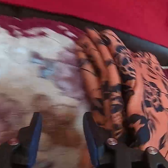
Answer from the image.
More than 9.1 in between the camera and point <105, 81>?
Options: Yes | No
No

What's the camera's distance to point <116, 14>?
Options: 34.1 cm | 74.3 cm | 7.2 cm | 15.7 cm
34.1 cm

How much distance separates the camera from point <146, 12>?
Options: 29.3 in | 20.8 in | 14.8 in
14.8 in

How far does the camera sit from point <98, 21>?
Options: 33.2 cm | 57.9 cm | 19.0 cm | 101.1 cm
33.2 cm

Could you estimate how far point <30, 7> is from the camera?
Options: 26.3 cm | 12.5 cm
26.3 cm

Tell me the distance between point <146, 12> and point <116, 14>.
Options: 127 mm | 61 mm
127 mm

